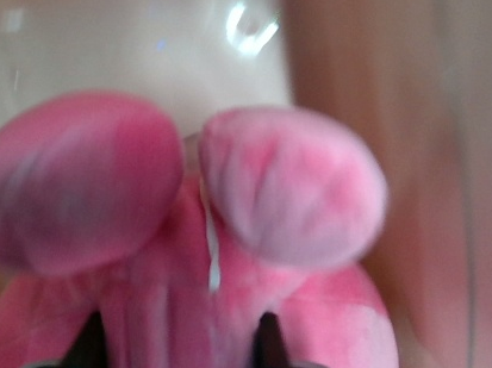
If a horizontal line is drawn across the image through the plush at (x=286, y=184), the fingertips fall below it.
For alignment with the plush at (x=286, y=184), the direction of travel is right.
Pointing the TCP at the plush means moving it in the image up.
